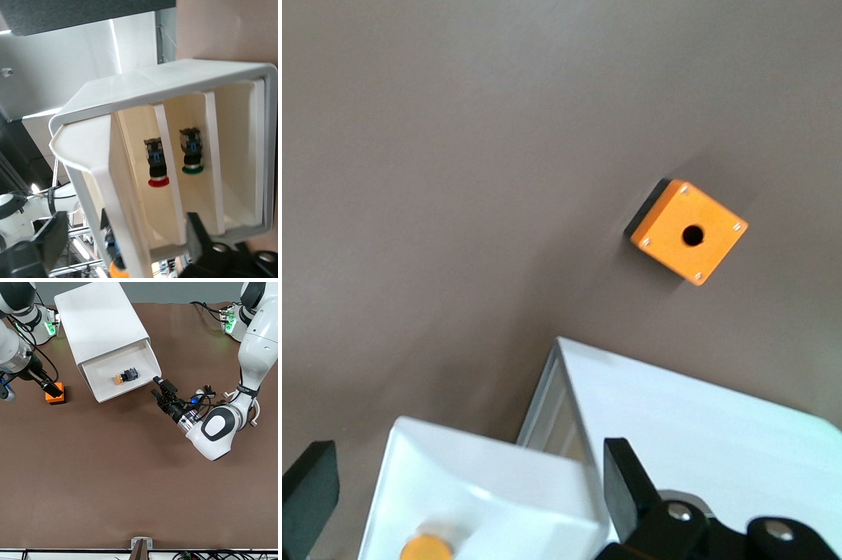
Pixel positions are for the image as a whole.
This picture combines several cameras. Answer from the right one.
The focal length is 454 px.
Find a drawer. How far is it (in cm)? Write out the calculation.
Location: (474, 468)
Edges: (375, 489), (588, 489)
Size in the image = 588 - 375 = 213 px
Physical size ≈ 15.3 cm
Distance = focal length · physical size / size in the image = 454 · 15.3 / 213 = 32.6 cm
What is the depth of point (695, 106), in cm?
45.2
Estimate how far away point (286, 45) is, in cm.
44.1
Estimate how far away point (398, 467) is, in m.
0.320
